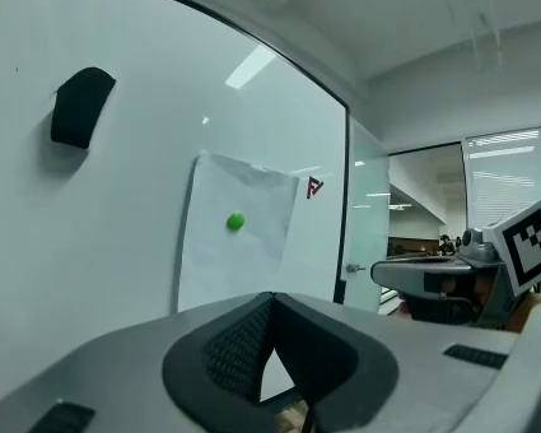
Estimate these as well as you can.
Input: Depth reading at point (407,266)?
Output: 0.165 meters
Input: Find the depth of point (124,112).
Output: 0.221 meters
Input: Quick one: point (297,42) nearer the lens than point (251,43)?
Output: No
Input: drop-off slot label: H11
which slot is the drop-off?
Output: H11
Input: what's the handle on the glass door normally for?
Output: opening and closing the door
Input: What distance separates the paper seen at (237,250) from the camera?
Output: 0.348 meters
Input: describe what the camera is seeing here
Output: A dark gripper in front of a glossy whiteboard with a white sheet, a green dot and a black object on it, with a glass door and a black-and-white marker off to the right.
